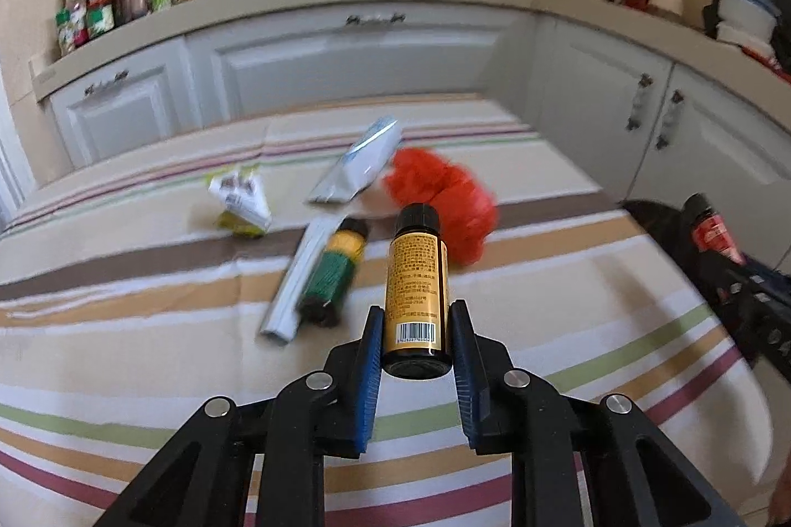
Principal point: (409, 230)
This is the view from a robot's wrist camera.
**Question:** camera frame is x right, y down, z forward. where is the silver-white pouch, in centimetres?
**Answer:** -4.3, -4.8, 25.3

